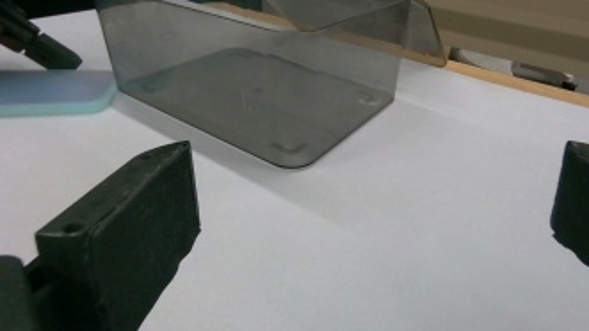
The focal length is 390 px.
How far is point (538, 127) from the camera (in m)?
0.347
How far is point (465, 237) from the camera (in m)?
0.226
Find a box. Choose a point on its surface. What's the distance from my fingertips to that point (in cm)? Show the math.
Where the fingertips would meet: at (369, 153), depth ≈ 11.2 cm
Box: at (255, 48), depth ≈ 23.6 cm
Forward = object depth - fingertip depth = 23.6 - 11.2 = 12.4 cm
Right of the fingertips ≈ -6.0 cm
Down from the fingertips ≈ -5.7 cm
Straight-line distance = √(forward² + right² + down²) = √(12.4² + (-6.0)² + (-5.7)²) = 14.9 cm
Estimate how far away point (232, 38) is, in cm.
24.3
